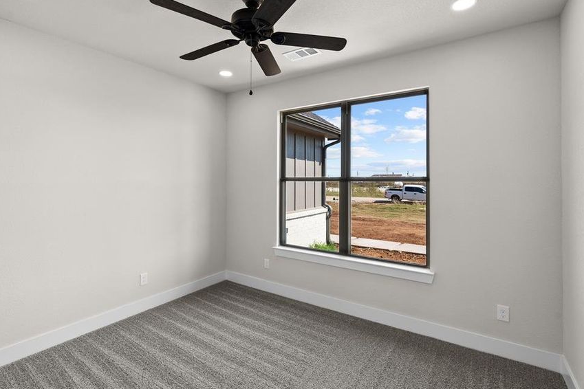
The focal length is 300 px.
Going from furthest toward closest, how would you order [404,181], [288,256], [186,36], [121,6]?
[288,256] → [404,181] → [186,36] → [121,6]

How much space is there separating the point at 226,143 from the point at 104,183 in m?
1.67

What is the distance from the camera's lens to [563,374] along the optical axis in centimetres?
216

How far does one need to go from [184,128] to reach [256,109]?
36.3 inches

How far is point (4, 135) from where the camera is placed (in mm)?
2177

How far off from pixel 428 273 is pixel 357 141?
4.82ft

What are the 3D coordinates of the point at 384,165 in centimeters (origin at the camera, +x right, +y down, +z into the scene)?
(93, -29, 306)

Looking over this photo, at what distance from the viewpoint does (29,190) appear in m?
2.31

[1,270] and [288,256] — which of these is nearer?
[1,270]

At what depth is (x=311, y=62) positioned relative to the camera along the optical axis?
119 inches

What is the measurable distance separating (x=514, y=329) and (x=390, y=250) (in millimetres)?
1109

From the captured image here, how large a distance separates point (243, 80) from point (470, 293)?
10.4 ft

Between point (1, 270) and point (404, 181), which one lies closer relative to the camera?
point (1, 270)

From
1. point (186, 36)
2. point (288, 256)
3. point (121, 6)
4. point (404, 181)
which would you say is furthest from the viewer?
point (288, 256)

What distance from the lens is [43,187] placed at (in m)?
2.39

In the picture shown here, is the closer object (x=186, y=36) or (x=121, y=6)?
(x=121, y=6)

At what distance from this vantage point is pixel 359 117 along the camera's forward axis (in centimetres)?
320

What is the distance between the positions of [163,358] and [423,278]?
2.26 meters

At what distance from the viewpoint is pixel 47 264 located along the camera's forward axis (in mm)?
2437

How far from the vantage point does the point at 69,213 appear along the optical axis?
2.55m

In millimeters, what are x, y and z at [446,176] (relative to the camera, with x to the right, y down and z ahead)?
(1331, -159, 2635)

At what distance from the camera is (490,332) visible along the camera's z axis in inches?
96.8

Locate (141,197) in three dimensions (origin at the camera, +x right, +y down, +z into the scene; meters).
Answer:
(-1.57, 0.03, 3.12)
